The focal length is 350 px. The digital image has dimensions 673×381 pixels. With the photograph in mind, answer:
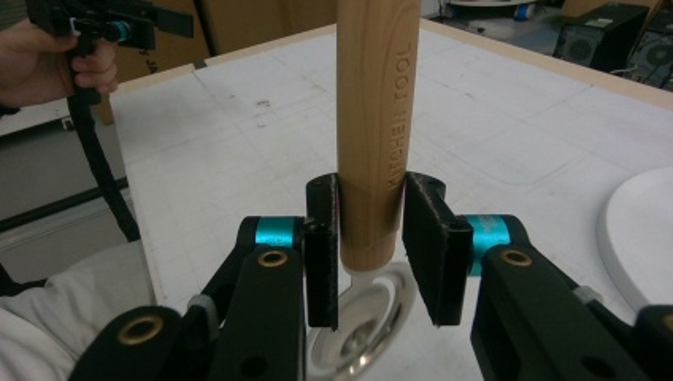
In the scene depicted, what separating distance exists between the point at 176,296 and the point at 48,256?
4.107ft

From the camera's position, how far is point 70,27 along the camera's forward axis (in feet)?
0.947

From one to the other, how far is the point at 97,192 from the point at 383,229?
156.9 cm

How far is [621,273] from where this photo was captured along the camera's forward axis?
0.211 meters

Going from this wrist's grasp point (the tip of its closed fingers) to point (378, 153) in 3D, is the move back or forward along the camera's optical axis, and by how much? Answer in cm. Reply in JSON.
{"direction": "back", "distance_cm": 2.1}

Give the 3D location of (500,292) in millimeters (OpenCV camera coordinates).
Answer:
(29, 18, 60)

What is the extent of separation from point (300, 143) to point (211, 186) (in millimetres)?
100

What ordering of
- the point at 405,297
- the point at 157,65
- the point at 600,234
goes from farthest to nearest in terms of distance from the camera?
the point at 157,65, the point at 600,234, the point at 405,297

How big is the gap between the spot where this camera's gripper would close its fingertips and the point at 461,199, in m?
0.194

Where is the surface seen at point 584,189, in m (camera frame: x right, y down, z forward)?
(0.203, 0.000, 0.279)

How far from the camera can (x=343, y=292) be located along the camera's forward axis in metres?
0.224

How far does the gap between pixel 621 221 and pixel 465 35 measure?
43.0 cm

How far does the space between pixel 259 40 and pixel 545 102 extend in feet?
6.035

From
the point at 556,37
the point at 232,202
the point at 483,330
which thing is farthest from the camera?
the point at 556,37

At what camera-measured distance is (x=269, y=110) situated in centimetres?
42.2

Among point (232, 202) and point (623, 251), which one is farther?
point (232, 202)

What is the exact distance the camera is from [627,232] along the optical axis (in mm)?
230

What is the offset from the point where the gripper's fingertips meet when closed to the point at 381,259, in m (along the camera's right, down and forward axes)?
(0.007, 0.017, 0.005)

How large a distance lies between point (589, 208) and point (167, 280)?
320mm

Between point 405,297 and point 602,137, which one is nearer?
point 405,297

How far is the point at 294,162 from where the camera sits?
0.338m

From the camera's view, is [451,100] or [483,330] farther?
[451,100]

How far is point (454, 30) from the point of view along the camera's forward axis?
1.926ft

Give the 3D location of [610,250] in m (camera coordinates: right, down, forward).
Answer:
(0.180, 0.039, 0.224)

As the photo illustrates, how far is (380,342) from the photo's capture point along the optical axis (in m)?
0.200

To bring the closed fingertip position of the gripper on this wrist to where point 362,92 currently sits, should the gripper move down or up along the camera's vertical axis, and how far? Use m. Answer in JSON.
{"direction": "up", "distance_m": 0.030}

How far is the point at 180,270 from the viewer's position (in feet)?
0.821
